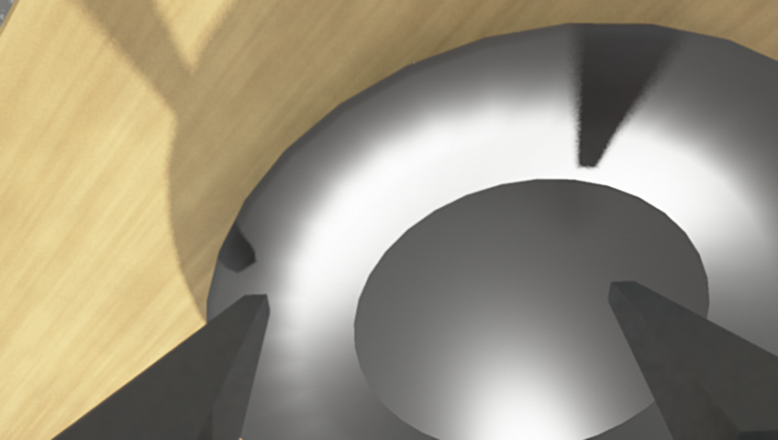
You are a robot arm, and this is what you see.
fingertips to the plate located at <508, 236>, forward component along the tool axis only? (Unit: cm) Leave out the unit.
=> 2.1
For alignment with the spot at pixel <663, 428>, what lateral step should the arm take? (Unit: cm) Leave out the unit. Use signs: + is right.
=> 9.7
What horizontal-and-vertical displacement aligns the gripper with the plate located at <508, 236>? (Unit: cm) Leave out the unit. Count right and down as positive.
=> [2.5, -0.8]
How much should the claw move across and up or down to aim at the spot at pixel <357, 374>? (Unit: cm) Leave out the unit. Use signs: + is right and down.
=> [-2.7, 5.4]
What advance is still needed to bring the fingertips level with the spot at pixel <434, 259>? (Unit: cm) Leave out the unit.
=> 2.2
